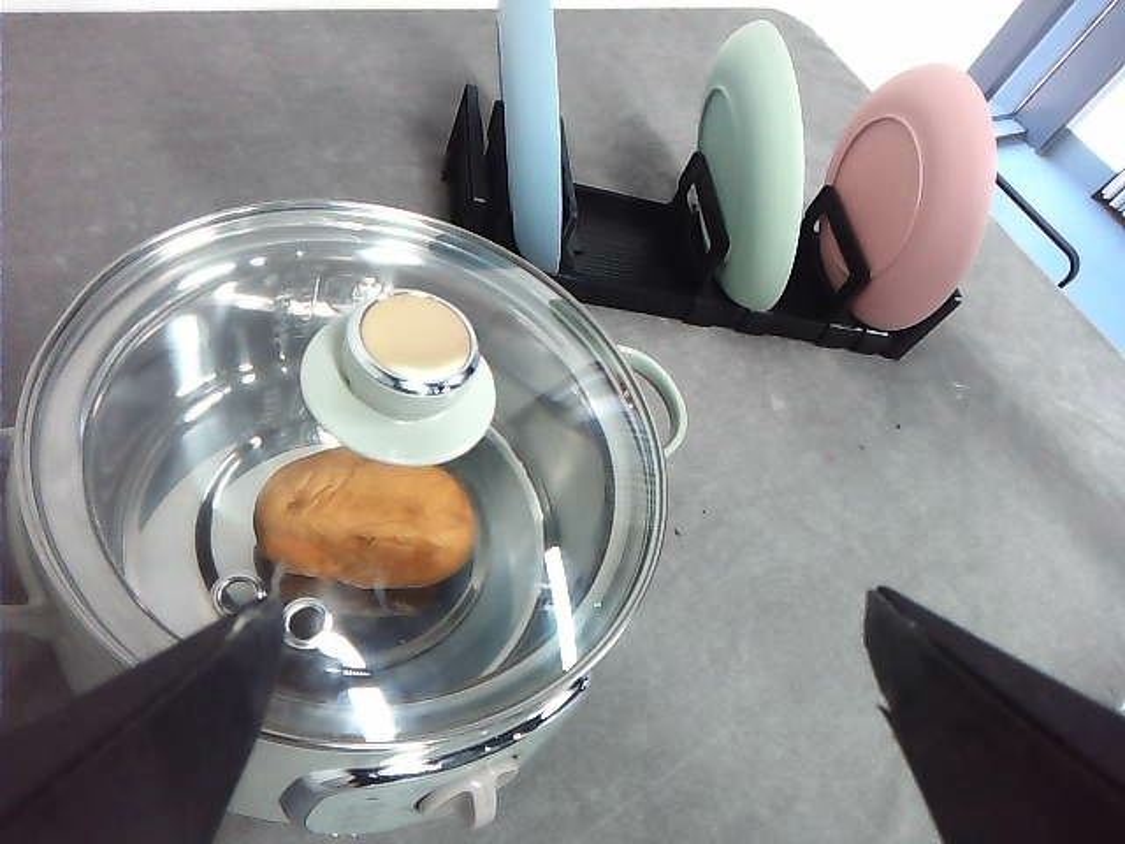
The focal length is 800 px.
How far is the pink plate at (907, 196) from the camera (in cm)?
57.9
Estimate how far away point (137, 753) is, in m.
0.084
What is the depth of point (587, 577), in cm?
34.5
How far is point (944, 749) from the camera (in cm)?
9.8
